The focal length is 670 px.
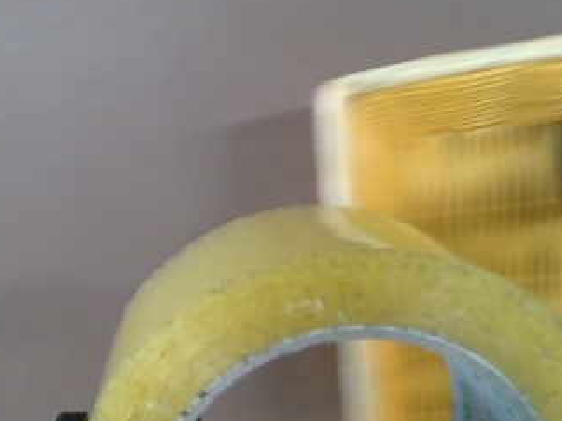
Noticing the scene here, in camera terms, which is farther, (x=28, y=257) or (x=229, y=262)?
(x=28, y=257)

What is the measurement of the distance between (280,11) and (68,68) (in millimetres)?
111

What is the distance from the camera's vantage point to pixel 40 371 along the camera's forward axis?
352 millimetres

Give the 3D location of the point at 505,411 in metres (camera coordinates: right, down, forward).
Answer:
(0.047, 0.042, 0.150)

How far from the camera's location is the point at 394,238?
0.14m

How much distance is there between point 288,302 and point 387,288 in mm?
18

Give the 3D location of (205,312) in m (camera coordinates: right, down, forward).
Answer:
(-0.014, 0.019, 0.122)

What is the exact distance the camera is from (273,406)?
14.13 inches

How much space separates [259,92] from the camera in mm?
342

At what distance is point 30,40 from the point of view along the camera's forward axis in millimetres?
332

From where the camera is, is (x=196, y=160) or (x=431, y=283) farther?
(x=196, y=160)

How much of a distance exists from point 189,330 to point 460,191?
0.25 m

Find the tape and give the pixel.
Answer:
[352, 401]

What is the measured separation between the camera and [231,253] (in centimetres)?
13.4

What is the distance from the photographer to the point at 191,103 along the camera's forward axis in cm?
34.0

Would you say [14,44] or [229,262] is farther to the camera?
[14,44]

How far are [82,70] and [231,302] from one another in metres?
0.25

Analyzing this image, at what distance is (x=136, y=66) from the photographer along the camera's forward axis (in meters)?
0.34
